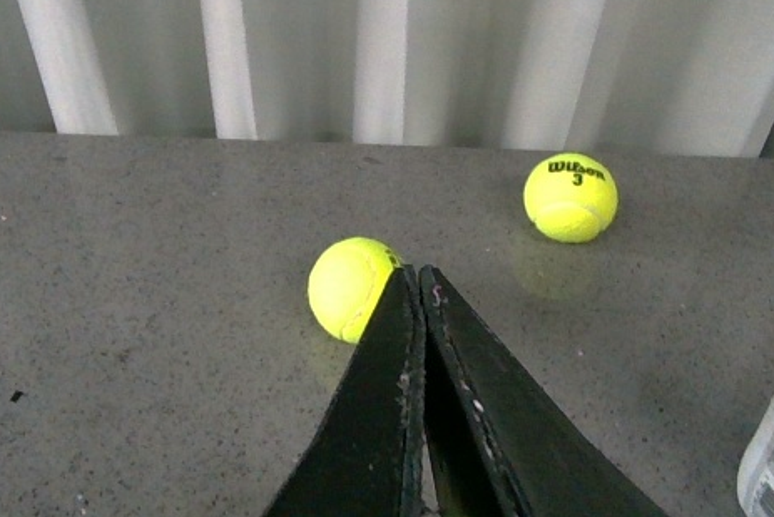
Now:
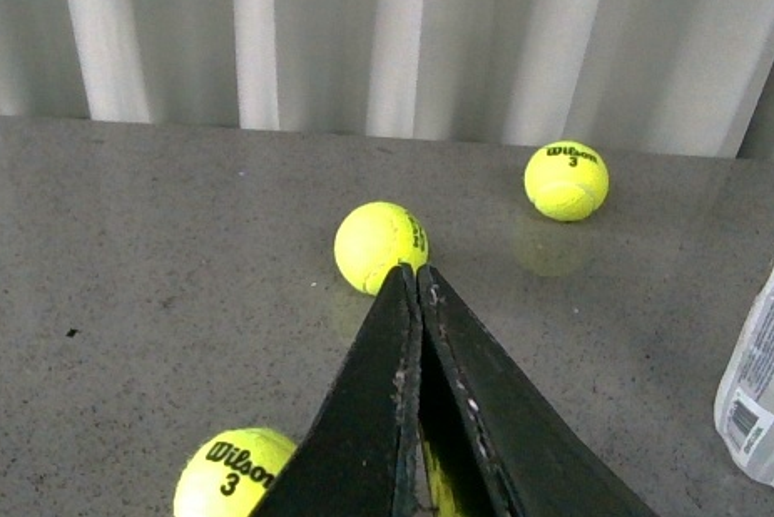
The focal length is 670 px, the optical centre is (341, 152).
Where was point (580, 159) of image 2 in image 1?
[586, 177]
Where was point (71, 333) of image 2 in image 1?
[15, 397]
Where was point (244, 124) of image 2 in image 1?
[220, 133]
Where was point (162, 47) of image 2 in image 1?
[126, 53]
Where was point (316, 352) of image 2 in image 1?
[287, 414]
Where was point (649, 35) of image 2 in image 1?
[663, 28]
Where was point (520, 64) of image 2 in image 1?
[519, 62]
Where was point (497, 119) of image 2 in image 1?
[495, 121]
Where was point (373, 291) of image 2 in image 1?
[351, 340]
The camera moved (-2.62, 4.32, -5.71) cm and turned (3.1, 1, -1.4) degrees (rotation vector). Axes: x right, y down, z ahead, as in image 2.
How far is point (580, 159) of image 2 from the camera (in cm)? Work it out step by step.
Same point in image 1: (586, 177)
Lens distortion: small
Corrected for the turn = (586, 177) rotated by (-3.1, -1, 1.4) degrees = (573, 219)
Disparity in y = 219 - 159 = 60 px
Pixels from centre = 219 - 152 = 67 px
Depth = (focal length · move down - pixels from centre · move ahead) / disparity = (670 · 4.32 - 67 · (-5.71)) / 60 = (2894.4 - (-382.57)) / 60 = 3276.97 / 60 = 54.6 cm
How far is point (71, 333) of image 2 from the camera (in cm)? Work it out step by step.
Same point in image 1: (15, 397)
Lens distortion: small
Corrected for the turn = (15, 397) rotated by (-3.1, -1, 1.4) degrees = (-13, 433)
Disparity in y = 433 - 333 = 100 px
Pixels from centre = 433 - 152 = 281 px
Depth = (focal length · move down - pixels from centre · move ahead) / disparity = (670 · 4.32 - 281 · (-5.71)) / 100 = (2894.4 - (-1604.51)) / 100 = 4498.91 / 100 = 45.0 cm
